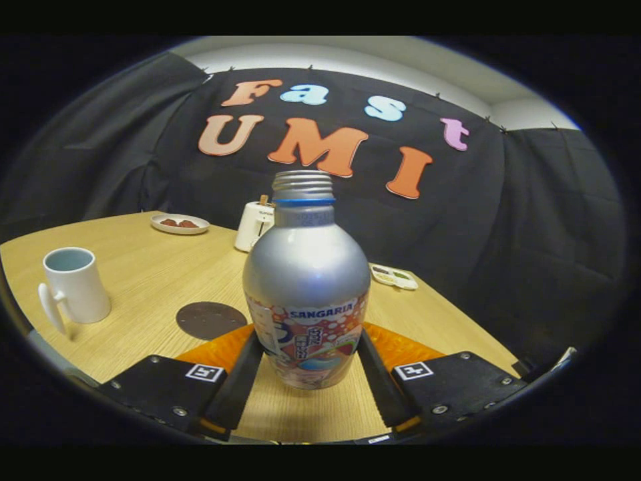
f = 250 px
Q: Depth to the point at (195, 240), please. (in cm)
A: The depth is 56.2 centimeters.
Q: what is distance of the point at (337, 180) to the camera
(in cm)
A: It's roughly 86.8 centimeters from the lens.
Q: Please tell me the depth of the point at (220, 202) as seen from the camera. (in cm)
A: Looks like 95.0 centimeters.
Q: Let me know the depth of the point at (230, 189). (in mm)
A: 932 millimeters, roughly.
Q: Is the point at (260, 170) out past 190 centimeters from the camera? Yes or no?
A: No
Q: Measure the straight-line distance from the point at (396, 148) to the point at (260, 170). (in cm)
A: About 56.3 centimeters apart.
